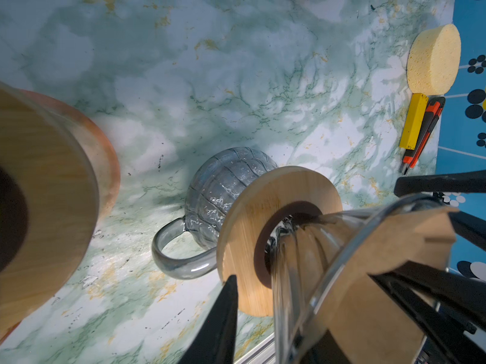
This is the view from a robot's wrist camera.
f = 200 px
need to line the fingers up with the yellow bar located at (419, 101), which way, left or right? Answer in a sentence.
Relative to the end effector, the yellow bar located at (419, 101) falls on the right.
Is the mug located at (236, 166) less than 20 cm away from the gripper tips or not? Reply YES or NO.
YES
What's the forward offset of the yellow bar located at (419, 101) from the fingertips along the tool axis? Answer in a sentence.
The gripper's remaining advance to be level with the yellow bar located at (419, 101) is 30.4 cm.
